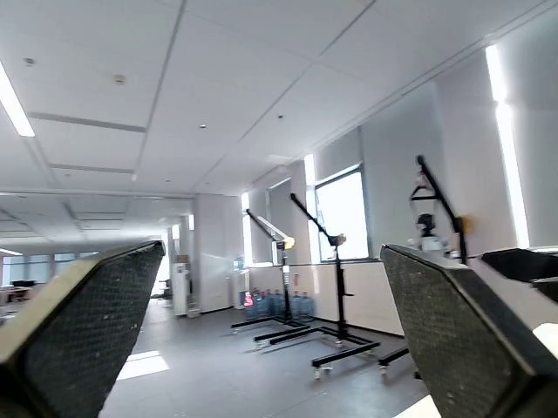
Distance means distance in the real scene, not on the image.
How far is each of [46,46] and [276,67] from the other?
1.606 meters

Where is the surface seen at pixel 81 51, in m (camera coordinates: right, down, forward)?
(-1.382, -1.239, 1.843)

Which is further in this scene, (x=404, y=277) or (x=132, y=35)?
(x=132, y=35)

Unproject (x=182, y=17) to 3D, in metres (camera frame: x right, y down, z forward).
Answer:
(-0.603, -1.324, 1.666)

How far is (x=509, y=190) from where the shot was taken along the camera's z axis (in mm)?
2040

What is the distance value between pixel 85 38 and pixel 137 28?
1.251 ft

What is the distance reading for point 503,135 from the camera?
81.06 inches

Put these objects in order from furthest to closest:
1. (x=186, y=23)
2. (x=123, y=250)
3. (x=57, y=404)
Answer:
(x=186, y=23) > (x=123, y=250) > (x=57, y=404)

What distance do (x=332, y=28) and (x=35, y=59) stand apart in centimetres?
211.4

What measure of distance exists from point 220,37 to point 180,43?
0.287 m

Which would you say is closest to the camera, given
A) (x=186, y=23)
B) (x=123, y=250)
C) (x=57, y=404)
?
(x=57, y=404)

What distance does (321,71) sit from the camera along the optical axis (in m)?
2.221

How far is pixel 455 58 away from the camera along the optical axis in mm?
2151

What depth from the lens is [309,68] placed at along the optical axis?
2.163 meters

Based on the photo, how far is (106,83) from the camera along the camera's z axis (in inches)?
85.34

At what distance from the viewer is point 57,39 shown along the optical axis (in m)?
1.723

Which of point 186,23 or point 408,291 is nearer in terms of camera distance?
point 408,291

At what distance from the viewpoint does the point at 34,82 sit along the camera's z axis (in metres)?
2.054

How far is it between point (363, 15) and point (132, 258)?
2241 millimetres

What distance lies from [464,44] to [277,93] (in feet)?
4.906

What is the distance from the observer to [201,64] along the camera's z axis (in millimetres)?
2049

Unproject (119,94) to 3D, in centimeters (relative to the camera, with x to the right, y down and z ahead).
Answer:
(-139.7, -117.3, 232.5)
